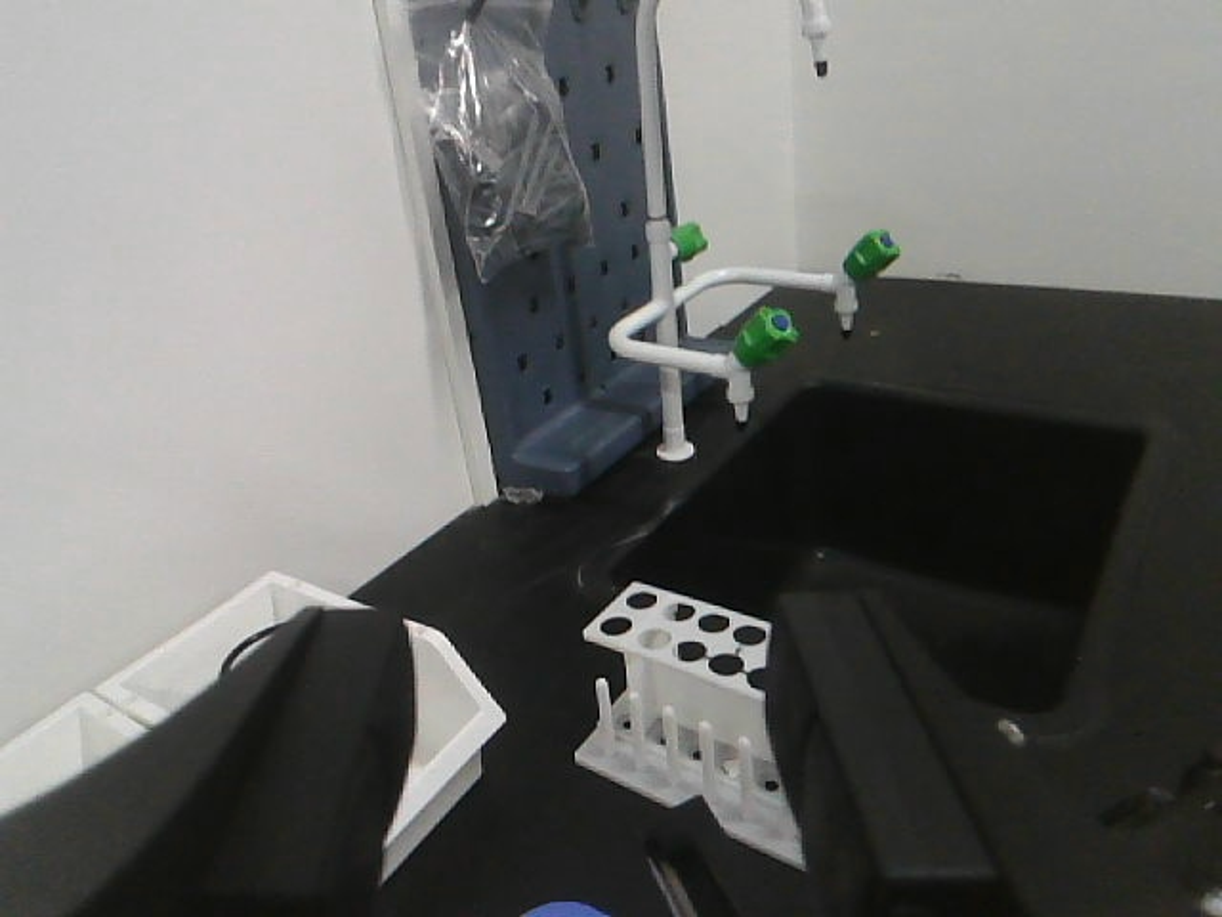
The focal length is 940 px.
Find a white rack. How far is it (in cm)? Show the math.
Position in the image: (684, 692)
Edges: (667, 805), (756, 619)
Size in pixels = sqrt((756 - 667)^2 + (805 - 619)^2) = 206 px
Physical size ≈ 14.1 cm
Depth = focal length * physical size / size in pixels = 940 * 14.1 / 206 = 64.3 cm
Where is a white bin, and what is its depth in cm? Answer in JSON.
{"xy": [449, 717], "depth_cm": 68.6}
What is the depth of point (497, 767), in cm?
70.1
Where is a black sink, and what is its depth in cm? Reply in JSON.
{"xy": [953, 499], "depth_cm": 115.4}
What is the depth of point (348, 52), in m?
0.831
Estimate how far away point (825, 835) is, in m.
0.093
